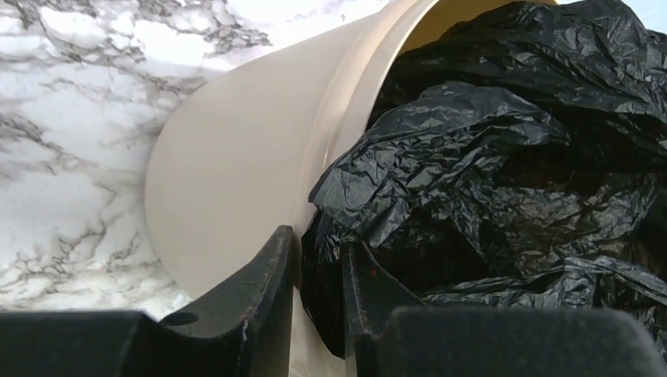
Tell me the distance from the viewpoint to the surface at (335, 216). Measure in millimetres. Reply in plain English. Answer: From the look of it, the surface at (335, 216) is 132 mm from the camera.
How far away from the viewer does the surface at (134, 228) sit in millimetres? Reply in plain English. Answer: Relative to the camera, the surface at (134, 228) sits at a depth of 337 mm.
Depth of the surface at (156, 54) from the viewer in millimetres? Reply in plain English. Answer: The estimated depth of the surface at (156, 54) from the camera is 334 mm.
